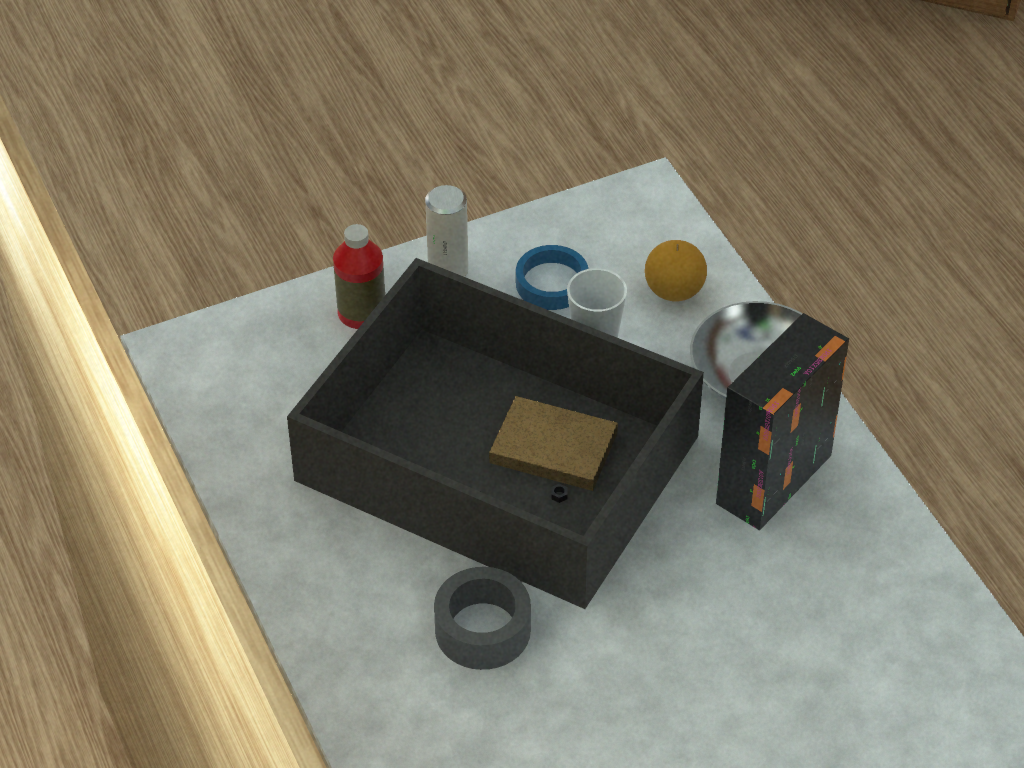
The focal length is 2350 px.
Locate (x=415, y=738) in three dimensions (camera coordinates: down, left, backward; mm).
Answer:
(394, 107, -2620)

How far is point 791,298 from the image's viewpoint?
4.10 metres

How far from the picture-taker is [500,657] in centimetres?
267.0

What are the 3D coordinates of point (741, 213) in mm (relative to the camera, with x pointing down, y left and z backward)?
(-307, -413, -4239)

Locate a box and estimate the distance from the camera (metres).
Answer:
(553,443), 2.872 metres

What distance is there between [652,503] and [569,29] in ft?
6.35

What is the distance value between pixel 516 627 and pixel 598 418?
34.7cm

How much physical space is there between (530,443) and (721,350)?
0.29 metres

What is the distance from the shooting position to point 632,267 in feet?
10.19

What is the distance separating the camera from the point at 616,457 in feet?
9.47

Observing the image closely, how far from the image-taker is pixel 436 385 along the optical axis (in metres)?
2.96

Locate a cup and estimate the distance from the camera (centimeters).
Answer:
(597, 299), 298.2 centimeters

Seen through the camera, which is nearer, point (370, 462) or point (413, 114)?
point (370, 462)

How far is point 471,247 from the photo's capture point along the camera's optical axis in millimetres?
3131

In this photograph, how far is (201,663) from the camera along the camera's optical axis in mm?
2301

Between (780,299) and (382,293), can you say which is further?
(780,299)

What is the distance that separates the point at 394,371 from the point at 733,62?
1.74 meters

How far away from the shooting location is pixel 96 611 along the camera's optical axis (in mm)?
3175

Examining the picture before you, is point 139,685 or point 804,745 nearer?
point 804,745
